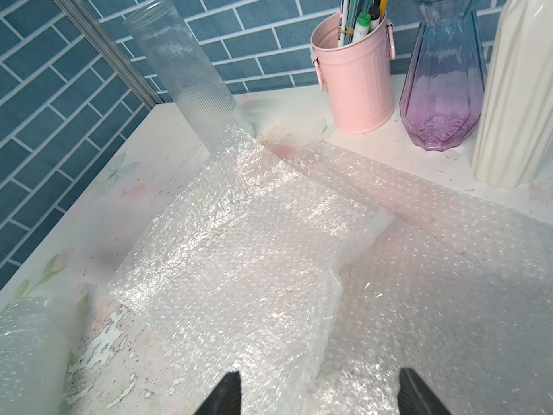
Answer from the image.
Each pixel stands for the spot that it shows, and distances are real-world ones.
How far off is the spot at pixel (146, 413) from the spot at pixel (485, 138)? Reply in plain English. The distance separating the spot at pixel (485, 138) and the spot at pixel (146, 413) is roughly 42.1 centimetres.
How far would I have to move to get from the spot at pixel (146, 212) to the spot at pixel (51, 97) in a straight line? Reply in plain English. The spot at pixel (146, 212) and the spot at pixel (51, 97) are 36.2 centimetres apart.
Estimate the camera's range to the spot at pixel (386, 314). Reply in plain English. The distance between the lens and the spot at pixel (386, 314) is 23.1 centimetres.
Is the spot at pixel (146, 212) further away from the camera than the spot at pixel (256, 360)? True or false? True
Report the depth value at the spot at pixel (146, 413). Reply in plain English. Looking through the camera, the spot at pixel (146, 413) is about 28.4 centimetres away.
